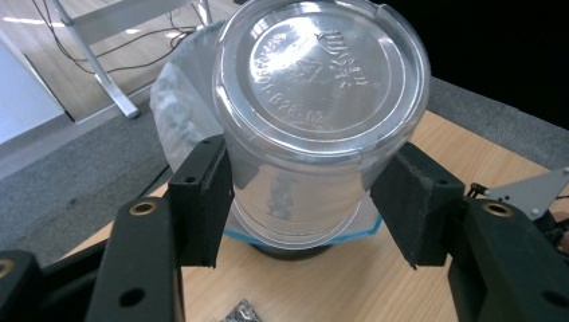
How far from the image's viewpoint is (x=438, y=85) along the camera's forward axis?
157.6cm

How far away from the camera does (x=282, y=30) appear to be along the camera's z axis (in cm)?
8.2

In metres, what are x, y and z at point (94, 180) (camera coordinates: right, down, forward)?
(-0.857, 0.091, 1.313)

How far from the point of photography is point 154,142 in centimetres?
144.0

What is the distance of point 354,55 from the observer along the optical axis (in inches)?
3.14

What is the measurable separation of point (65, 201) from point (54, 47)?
1407mm

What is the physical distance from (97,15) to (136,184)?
930 mm

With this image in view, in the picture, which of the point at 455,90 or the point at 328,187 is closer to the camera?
the point at 328,187

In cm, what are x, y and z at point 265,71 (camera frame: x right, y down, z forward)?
(-0.5, -2.4, 7.9)

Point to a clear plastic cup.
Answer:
(321, 114)

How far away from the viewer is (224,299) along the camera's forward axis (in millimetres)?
399

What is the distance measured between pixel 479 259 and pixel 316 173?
4.1 centimetres

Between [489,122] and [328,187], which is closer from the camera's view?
[328,187]

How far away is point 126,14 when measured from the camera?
1.58 m

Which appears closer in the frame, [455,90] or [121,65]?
[455,90]

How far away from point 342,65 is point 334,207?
45 mm

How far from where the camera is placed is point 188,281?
416 mm

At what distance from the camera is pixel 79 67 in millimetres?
1852
